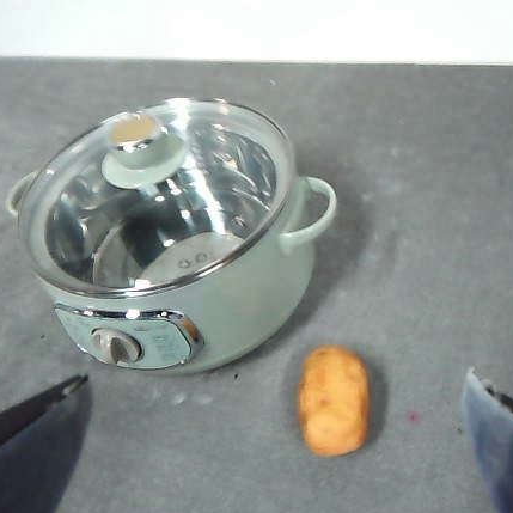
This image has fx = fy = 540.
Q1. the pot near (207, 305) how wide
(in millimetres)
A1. 232 mm

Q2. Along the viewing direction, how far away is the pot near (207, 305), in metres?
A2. 0.405 m

